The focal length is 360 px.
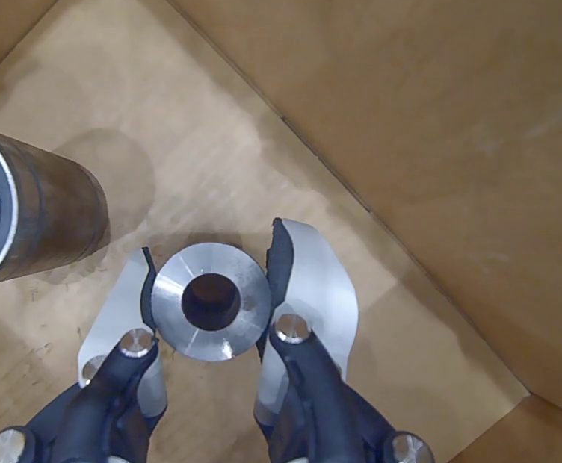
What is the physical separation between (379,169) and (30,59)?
16.4cm

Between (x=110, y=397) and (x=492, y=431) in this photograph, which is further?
(x=492, y=431)

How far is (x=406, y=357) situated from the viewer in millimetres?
170

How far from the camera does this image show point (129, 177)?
15.7cm

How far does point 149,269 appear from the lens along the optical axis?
0.327ft

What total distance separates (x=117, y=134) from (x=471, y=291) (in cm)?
16.2

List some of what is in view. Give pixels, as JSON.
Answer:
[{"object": "small silver ring", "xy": [213, 319]}]

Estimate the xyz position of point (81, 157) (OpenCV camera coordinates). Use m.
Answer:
(-0.094, -0.035, 0.155)

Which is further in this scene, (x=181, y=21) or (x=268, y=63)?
(x=181, y=21)

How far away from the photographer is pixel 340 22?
83 mm

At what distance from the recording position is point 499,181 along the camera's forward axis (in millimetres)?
83

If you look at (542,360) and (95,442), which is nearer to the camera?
(95,442)

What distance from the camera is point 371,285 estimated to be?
0.549ft

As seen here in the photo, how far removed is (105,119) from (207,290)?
0.105 meters

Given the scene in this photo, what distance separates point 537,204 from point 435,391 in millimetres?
124

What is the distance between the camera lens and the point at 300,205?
0.164 metres

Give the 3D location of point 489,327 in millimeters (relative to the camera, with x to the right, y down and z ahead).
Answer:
(85, 40, 157)

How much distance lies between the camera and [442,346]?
0.171 meters
